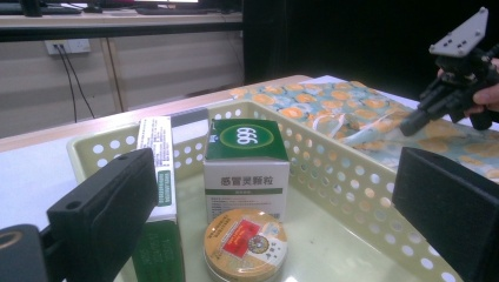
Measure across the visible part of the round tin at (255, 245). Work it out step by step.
Physical size ≈ 6.8 cm
Edge pixels: (204, 245), (286, 245)
Size in pixels = 286 − 204 = 82 px
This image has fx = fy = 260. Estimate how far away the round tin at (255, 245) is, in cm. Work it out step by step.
Distance from the camera = focal length × physical size / size in pixels = 260 × 6.8 / 82 = 21.6 cm
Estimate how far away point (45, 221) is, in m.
0.255
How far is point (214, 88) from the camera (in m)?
1.831
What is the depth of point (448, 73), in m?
0.368
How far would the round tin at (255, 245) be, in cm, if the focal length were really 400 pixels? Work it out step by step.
Distance from the camera = focal length × physical size / size in pixels = 400 × 6.8 / 82 = 33.2 cm
